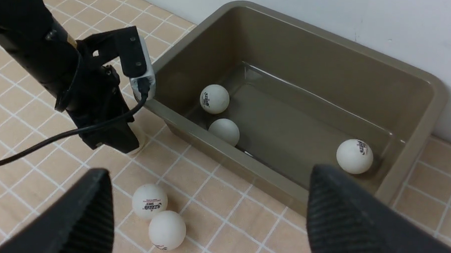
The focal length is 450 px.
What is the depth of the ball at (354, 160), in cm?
51.4
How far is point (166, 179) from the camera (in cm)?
55.2
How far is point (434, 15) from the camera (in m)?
0.479
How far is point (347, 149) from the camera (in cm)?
52.3
